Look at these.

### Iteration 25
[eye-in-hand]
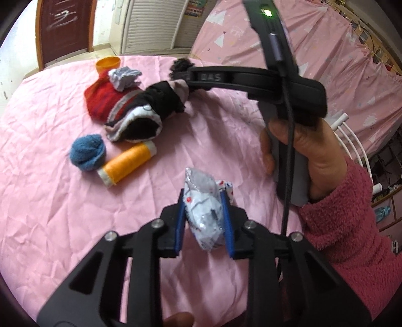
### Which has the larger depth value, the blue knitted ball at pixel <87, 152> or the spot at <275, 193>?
That's the spot at <275, 193>.

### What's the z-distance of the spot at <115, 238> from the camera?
Roughly 6.3 cm.

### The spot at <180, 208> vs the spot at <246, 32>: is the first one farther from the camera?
No.

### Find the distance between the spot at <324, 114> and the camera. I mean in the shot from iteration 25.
8.6 cm, roughly.


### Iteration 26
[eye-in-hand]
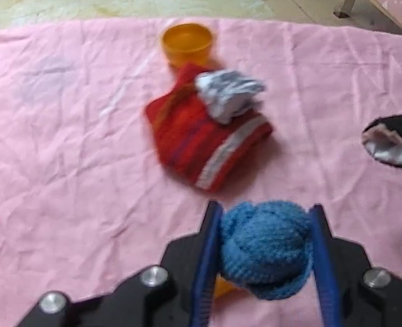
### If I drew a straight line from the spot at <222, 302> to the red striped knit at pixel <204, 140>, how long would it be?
Approximately 8.9 cm.


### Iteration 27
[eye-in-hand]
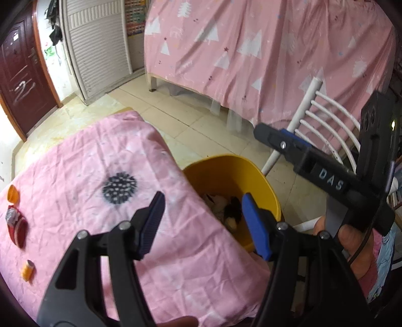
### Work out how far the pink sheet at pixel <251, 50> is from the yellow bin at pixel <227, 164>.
~91.1 cm

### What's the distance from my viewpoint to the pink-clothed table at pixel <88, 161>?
Its depth is about 20.2 cm.


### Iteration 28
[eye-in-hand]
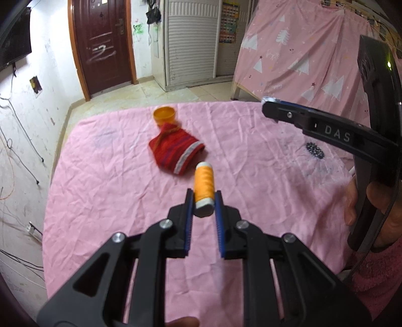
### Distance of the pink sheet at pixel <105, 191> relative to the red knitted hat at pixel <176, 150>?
approx 11.4 cm

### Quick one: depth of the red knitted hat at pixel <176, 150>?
20.3 cm from the camera.

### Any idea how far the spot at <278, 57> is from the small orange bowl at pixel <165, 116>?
141.0 cm

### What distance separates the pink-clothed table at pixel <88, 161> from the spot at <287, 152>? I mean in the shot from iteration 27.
About 27.3 cm, straight-line.

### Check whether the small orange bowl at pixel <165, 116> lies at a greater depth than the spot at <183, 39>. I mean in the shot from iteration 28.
No.

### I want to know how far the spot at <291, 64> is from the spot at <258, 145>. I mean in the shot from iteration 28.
Roughly 131.3 cm.

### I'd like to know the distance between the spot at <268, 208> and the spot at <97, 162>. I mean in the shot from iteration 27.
36.6 cm

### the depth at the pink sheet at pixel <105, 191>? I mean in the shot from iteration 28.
17.7 cm.

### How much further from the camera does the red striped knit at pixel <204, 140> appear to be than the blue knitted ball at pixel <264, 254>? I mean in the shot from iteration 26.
9.6 cm, approximately.

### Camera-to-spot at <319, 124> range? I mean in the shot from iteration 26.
Roughly 22.5 cm from the viewpoint.

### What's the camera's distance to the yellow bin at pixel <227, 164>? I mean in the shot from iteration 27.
The camera is 39.0 cm from the yellow bin at pixel <227, 164>.

